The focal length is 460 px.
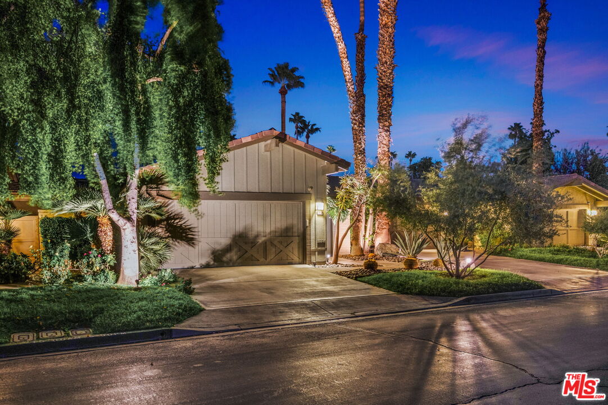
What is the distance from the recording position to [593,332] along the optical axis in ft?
24.8

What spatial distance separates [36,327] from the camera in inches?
298

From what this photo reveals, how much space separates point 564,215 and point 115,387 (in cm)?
2625

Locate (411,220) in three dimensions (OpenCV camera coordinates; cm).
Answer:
(282, 48, 1209)

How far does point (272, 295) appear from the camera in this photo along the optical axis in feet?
35.7

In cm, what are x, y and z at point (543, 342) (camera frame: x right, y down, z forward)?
(365, 213, 703)

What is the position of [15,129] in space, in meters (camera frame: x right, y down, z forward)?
(-5.09, -1.29, 8.13)

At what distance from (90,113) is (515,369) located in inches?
318

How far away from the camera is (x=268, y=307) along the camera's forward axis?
9633 millimetres

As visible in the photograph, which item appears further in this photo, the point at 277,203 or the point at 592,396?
the point at 277,203

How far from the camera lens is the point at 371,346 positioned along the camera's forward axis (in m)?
6.91

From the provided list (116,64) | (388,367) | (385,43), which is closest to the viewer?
(388,367)

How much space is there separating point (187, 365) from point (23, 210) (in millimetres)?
10319

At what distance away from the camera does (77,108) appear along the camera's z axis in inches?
329

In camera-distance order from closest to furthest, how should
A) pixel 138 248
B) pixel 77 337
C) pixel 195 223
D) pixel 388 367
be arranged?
pixel 388 367
pixel 77 337
pixel 138 248
pixel 195 223

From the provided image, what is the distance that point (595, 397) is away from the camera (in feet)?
15.8

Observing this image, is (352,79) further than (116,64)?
Yes

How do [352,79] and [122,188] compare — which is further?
[352,79]

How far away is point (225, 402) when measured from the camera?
4.82 m

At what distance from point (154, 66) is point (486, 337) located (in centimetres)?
799

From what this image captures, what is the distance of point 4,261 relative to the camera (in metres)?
11.7

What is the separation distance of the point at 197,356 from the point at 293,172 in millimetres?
10079

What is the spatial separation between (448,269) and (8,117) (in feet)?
34.6
